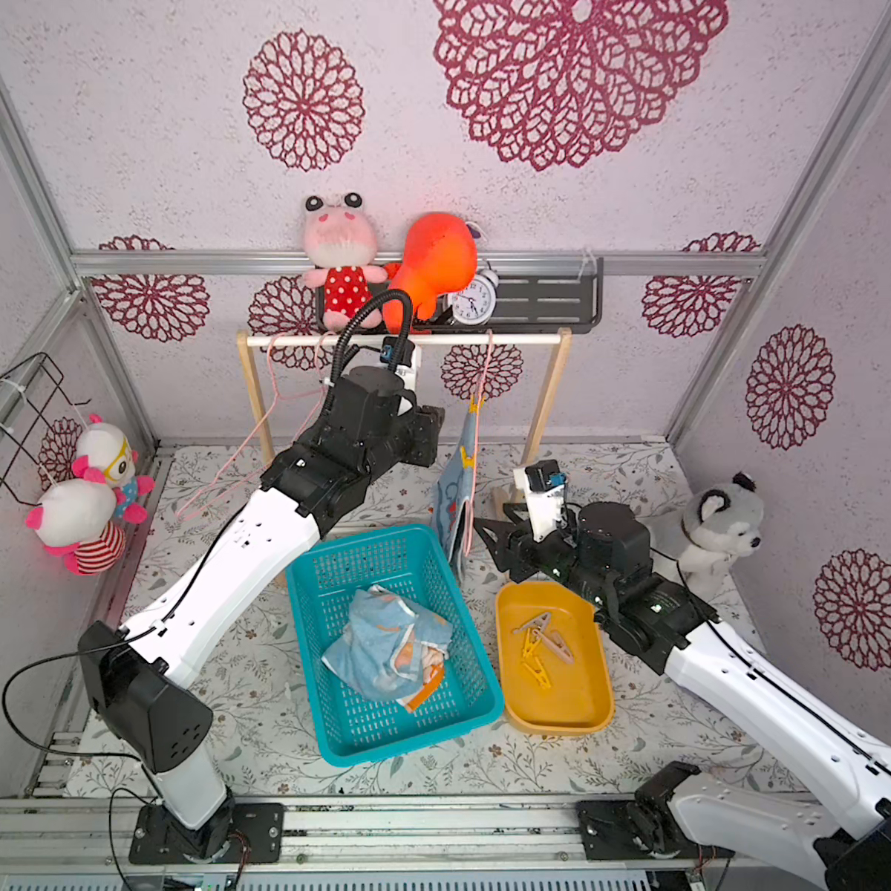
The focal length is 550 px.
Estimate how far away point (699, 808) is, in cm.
61.3
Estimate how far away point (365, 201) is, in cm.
88.6
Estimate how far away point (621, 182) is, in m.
0.863
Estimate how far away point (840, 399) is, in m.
0.836
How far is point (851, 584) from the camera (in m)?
0.816
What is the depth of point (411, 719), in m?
0.856
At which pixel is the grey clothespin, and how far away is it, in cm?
(539, 621), 94.8 cm
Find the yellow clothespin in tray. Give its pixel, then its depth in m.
(535, 668), 0.893 m
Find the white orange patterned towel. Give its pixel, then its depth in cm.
(433, 660), 89.1 cm
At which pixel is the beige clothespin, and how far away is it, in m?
(553, 640), 0.920 m
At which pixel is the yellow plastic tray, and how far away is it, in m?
(554, 659), 0.905 m
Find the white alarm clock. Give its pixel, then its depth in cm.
(474, 306), 91.9 cm
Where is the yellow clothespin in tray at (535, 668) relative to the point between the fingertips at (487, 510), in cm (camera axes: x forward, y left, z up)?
14.5, -10.4, -26.0
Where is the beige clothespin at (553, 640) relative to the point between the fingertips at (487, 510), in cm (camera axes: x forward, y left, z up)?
17.2, -14.1, -22.1
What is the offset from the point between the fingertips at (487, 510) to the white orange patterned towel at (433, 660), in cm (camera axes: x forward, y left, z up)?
14.3, 6.1, -24.6
